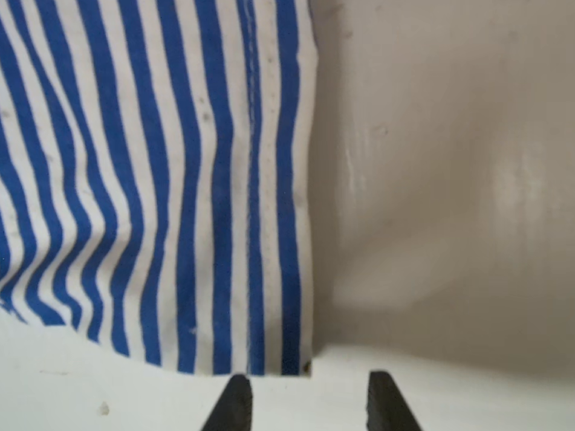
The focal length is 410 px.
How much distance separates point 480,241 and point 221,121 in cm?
6.4

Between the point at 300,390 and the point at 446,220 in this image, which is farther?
the point at 300,390

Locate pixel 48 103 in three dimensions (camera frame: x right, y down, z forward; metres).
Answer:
(-0.058, -0.026, 0.100)

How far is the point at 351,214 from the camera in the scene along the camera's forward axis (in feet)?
0.314

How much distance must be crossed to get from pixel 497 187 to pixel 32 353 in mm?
147

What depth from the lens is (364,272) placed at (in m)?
0.102

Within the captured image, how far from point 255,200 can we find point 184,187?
0.018 m

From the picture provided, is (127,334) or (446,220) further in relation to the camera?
(127,334)

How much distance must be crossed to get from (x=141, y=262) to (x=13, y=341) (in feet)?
0.207

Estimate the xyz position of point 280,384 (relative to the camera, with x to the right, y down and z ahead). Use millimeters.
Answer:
(-2, 44, 123)

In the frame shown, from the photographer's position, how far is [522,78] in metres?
0.075

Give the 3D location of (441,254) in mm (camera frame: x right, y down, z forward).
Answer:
(36, 8, 95)

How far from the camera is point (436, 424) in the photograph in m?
0.117

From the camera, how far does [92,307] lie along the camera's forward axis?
0.121 metres

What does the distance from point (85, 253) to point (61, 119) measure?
0.114 feet

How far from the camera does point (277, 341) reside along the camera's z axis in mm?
112

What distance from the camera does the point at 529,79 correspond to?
7.5 cm

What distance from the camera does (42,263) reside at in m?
0.120

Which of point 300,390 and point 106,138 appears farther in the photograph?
point 300,390

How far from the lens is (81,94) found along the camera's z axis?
96 mm

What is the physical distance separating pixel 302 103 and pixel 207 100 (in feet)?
0.072
